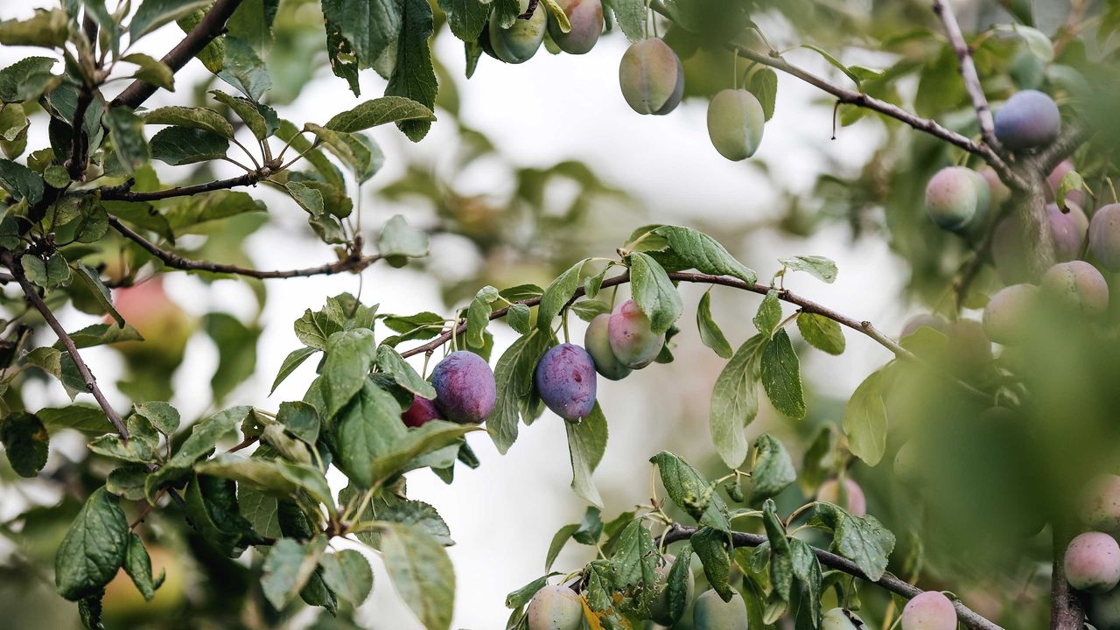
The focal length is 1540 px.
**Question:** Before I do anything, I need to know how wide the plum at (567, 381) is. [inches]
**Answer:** ~1.1 in

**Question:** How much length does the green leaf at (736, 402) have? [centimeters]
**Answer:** ~6.8 cm

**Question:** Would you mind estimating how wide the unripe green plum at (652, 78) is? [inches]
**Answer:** ~1.4 in

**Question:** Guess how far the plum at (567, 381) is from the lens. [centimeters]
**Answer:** ~76.6 cm

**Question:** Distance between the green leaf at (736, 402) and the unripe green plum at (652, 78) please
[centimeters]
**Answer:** ~18.1 cm

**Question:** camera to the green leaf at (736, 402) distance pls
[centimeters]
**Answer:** ~81.9 cm

